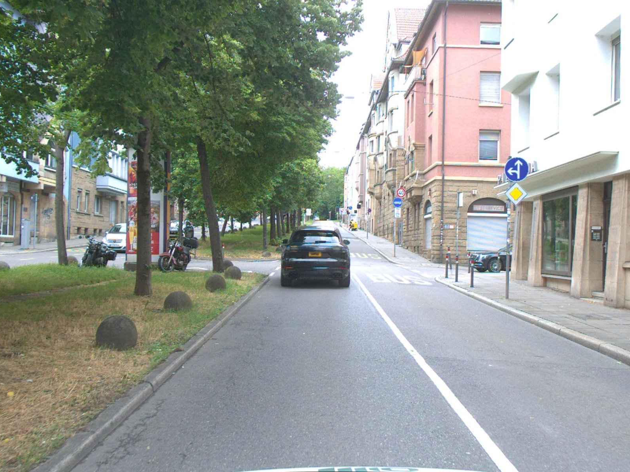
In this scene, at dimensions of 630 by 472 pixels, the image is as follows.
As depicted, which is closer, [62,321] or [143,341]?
[143,341]

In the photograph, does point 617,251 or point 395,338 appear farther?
point 617,251

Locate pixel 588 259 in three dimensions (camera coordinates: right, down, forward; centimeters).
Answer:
(681, 54, 1562)

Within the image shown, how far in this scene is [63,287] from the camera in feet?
47.8

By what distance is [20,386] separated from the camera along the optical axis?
569 cm

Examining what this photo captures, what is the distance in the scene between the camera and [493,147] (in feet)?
121

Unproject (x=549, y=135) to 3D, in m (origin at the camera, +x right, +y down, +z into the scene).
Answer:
(6.75, -2.75, 18.05)

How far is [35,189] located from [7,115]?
28092 millimetres

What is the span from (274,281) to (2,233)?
24.3m

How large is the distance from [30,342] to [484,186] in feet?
105

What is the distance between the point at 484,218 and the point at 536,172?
18953 millimetres

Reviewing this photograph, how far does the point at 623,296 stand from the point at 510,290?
171 inches

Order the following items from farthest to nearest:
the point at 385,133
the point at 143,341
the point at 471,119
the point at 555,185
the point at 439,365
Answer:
the point at 385,133 > the point at 471,119 > the point at 555,185 > the point at 143,341 > the point at 439,365

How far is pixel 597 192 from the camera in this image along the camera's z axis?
51.2 feet

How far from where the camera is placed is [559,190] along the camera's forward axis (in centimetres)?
1774

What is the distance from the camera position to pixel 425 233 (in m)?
40.7

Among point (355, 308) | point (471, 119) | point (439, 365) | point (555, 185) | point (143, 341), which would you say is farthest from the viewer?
point (471, 119)

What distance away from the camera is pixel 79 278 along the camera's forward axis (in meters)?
16.2

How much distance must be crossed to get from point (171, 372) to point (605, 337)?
6.73m

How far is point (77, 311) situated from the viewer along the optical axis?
9.89 meters

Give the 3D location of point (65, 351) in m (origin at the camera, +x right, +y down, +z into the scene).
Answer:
(-2.80, 1.24, 7.25)

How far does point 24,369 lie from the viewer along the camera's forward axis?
632 cm

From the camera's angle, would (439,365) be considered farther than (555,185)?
No
